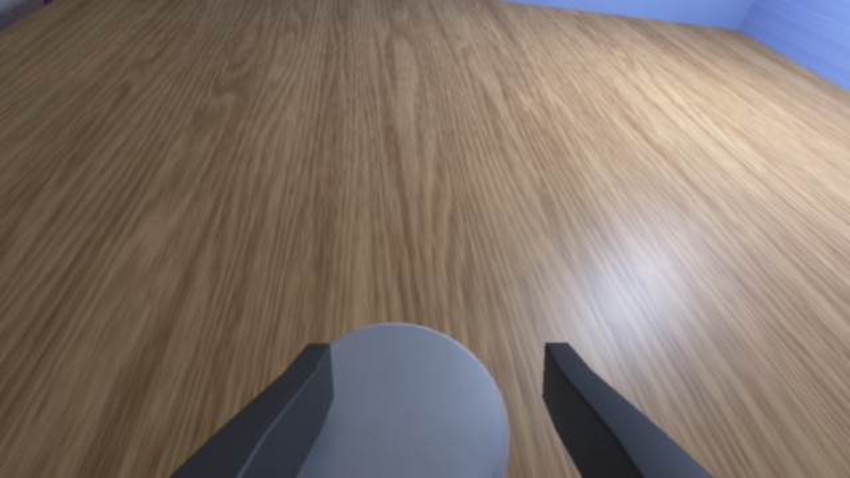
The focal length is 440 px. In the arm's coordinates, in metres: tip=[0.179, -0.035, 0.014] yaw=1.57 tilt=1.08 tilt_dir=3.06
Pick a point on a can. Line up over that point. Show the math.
Can: pixel (409, 409)
Spot straight below the gripper: (428, 401)
Gap right in the image ≈ -0.006 m
Gap up in the image ≈ -0.003 m
Image right, in the arm's axes = (cos(yaw), sin(yaw)) = (cos(1.57), sin(1.57)) = (0.001, 1.000)
Image up, in the arm's axes = (-sin(yaw), cos(yaw)) = (-1.000, 0.001)
Move = gap right · image right + gap up · image up = -0.006 · (0.001, 1.000) + (-0.003) · (-1.000, 0.001) = (0.003, -0.006) m
Target = tip + move = (0.179, -0.035) + (0.003, -0.006) = (0.182, -0.041) m
Distance to move = √(0.003² + (-0.006)²) = 0.007 m
Already lined up (within 0.02 m)? 0.007 < 0.02, so yes
